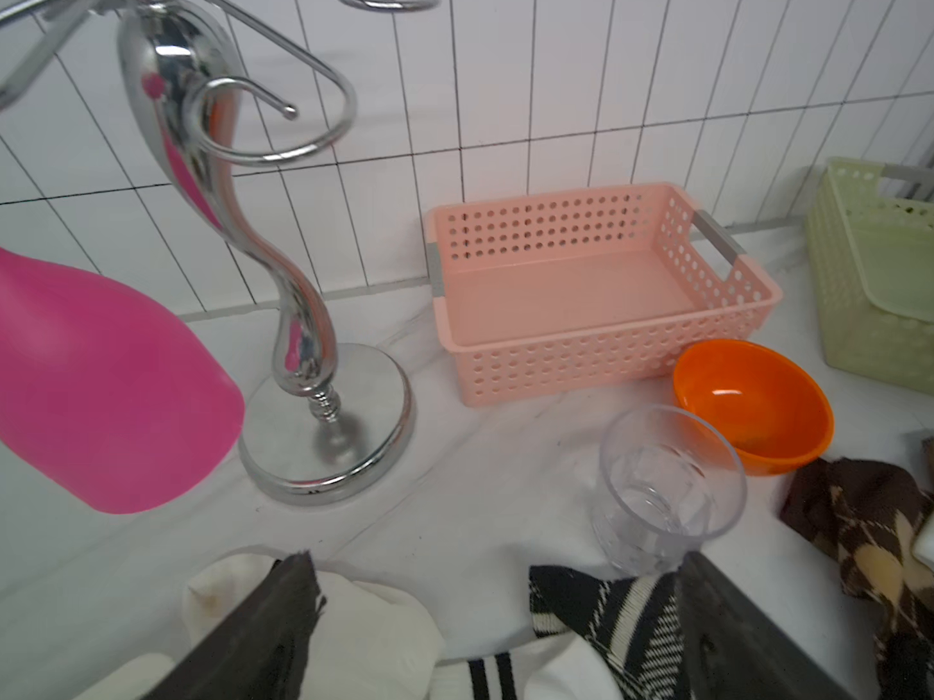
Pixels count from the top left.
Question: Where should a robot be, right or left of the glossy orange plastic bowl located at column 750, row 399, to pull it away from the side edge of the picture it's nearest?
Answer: left

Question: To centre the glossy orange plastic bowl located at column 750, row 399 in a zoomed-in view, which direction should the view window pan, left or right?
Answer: right

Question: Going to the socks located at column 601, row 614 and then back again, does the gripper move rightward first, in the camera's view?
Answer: yes

